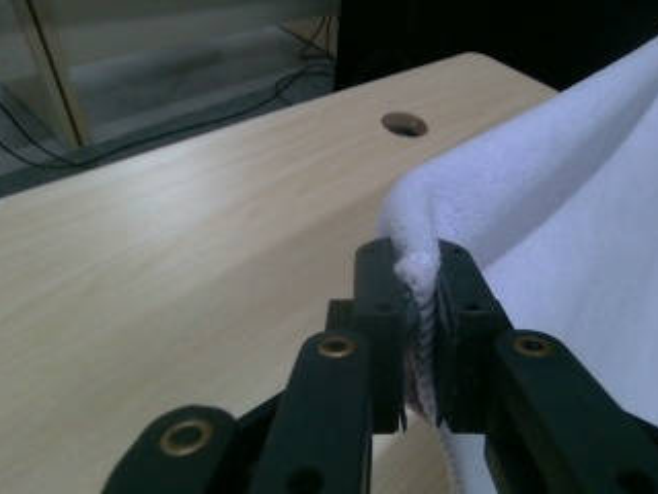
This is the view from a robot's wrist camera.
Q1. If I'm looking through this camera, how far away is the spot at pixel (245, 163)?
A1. 15.2in from the camera.

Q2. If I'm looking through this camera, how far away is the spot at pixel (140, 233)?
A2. 12.6in from the camera.

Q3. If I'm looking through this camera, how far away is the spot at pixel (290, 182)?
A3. 14.7in from the camera.

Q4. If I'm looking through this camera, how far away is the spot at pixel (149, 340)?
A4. 10.4in from the camera.

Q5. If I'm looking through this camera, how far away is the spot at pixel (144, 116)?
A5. 60.8in from the camera.

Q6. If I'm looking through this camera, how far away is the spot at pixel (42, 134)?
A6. 55.1in from the camera.

